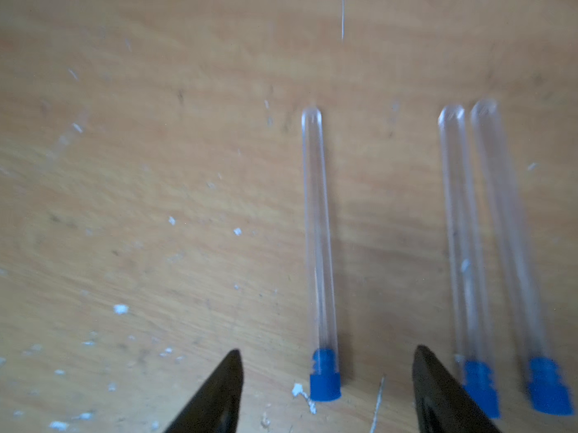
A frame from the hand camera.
Alignment to the test tube @ (549, 393), two components please: lateral and vertical. I need it in cm.
10 cm right; 4 cm down
The gripper tips — how far from the small blue stopper @ (326, 379) (cm)?
6 cm
With 3 cm more along my pointing direction, would I still be short of the test tube @ (549, 393)?
No
